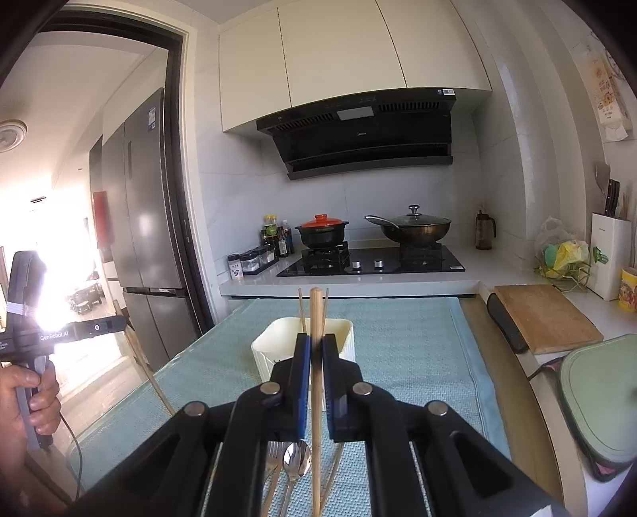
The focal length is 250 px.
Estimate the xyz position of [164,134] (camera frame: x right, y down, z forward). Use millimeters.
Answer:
(-662, -623, 797)

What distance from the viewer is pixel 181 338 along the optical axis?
1.179 meters

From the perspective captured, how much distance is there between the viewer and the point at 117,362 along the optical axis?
179.2 cm

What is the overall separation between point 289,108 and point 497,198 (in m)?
1.024

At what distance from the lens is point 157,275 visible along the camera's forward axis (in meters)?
1.100

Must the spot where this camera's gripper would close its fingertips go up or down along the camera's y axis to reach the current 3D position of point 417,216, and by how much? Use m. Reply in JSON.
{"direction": "up", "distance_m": 0.281}

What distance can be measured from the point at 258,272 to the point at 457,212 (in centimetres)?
107.7

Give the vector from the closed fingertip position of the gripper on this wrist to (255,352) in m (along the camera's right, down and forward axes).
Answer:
(-0.100, 0.093, 0.259)

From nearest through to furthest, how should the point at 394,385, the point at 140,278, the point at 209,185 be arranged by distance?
the point at 394,385, the point at 209,185, the point at 140,278

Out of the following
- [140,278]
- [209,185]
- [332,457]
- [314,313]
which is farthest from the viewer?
[140,278]

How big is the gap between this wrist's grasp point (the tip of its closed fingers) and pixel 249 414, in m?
0.072

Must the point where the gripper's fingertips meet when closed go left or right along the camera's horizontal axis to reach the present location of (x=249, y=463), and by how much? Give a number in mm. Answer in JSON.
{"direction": "left", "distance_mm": 16}

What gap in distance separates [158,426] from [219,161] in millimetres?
1082

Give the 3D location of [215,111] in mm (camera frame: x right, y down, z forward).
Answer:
(-488, -807, 932)

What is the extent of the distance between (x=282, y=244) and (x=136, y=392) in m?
1.086

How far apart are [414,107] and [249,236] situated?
1.042m

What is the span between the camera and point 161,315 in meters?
1.197

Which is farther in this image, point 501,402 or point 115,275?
point 115,275

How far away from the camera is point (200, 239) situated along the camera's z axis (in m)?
0.923

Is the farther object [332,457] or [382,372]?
[382,372]

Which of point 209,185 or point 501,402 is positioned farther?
point 209,185

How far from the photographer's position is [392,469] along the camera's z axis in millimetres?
40

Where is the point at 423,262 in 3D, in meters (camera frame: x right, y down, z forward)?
(0.435, -0.052, 0.916)

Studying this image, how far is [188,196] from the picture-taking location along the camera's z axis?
0.860 metres

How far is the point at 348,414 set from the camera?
0.218 feet

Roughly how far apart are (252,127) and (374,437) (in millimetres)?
1302

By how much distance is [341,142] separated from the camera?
106.8 centimetres
